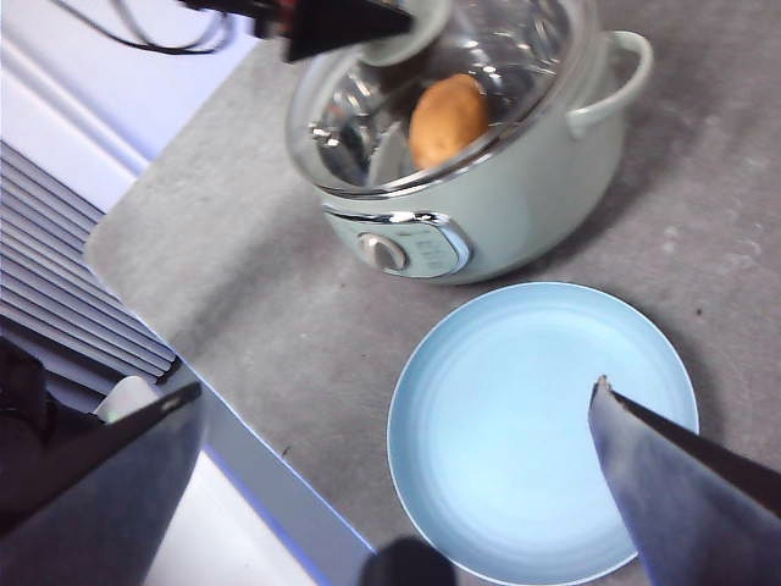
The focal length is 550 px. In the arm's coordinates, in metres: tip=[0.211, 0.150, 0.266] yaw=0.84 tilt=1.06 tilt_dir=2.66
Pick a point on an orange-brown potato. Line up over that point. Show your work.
Orange-brown potato: at (452, 110)
Where the gripper would land: (567, 574)
Gap right in the image ≈ -0.017 m
Gap up in the image ≈ 0.303 m
Image right, in the arm's axes = (cos(yaw), sin(yaw)) = (cos(0.84), sin(0.84)) = (0.667, 0.745)
Image up, in the arm's axes = (-sin(yaw), cos(yaw)) = (-0.745, 0.667)
Move = gap right × image right + gap up × image up = -0.017 × (0.667, 0.745) + 0.303 × (-0.745, 0.667) = (-0.237, 0.189) m
Goal = tip + move = (0.211, 0.150) + (-0.237, 0.189) = (-0.026, 0.339) m
Distance to move = √((-0.237)² + 0.189²) = 0.303 m
Lined up to begin with (within 0.02 m)? 0.303 ≥ 0.02, so no
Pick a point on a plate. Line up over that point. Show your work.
Plate: at (500, 482)
Where the gripper would land: (567, 574)
Gap right in the image ≈ -0.034 m
Gap up in the image ≈ 0.058 m
Image right, in the arm's axes = (cos(yaw), sin(yaw)) = (cos(0.84), sin(0.84)) = (0.667, 0.745)
Image up, in the arm's axes = (-sin(yaw), cos(yaw)) = (-0.745, 0.667)
Move = gap right × image right + gap up × image up = -0.034 × (0.667, 0.745) + 0.058 × (-0.745, 0.667) = (-0.066, 0.013) m
Goal = tip + move = (0.211, 0.150) + (-0.066, 0.013) = (0.145, 0.163) m
Distance to move = √((-0.066)² + 0.013²) = 0.067 m
Lined up to begin with (within 0.02 m)? 0.067 ≥ 0.02, so no
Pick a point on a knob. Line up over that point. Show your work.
Knob: at (381, 250)
Where the gripper would land: (567, 574)
Gap right in the image ≈ -0.083 m
Gap up in the image ≈ 0.202 m
Image right, in the arm's axes = (cos(yaw), sin(yaw)) = (cos(0.84), sin(0.84)) = (0.667, 0.745)
Image up, in the arm's axes = (-sin(yaw), cos(yaw)) = (-0.745, 0.667)
Move = gap right × image right + gap up × image up = -0.083 × (0.667, 0.745) + 0.202 × (-0.745, 0.667) = (-0.206, 0.073) m
Goal = tip + move = (0.211, 0.150) + (-0.206, 0.073) = (0.005, 0.223) m
Distance to move = √((-0.206)² + 0.073²) = 0.219 m
Lined up to begin with (within 0.02 m)? 0.219 ≥ 0.02, so no
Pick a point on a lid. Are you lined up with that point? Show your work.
Lid: at (356, 97)
Where the gripper would land: (567, 574)
Gap right in the image ≈ -0.097 m
Gap up in the image ≈ 0.355 m
Image right, in the arm's axes = (cos(yaw), sin(yaw)) = (cos(0.84), sin(0.84)) = (0.667, 0.745)
Image up, in the arm's axes = (-sin(yaw), cos(yaw)) = (-0.745, 0.667)
Move = gap right × image right + gap up × image up = -0.097 × (0.667, 0.745) + 0.355 × (-0.745, 0.667) = (-0.329, 0.165) m
Goal = tip + move = (0.211, 0.150) + (-0.329, 0.165) = (-0.118, 0.315) m
Distance to move = √((-0.329)² + 0.165²) = 0.368 m
Lined up (within 0.02 m)? 0.368 ≥ 0.02, so no
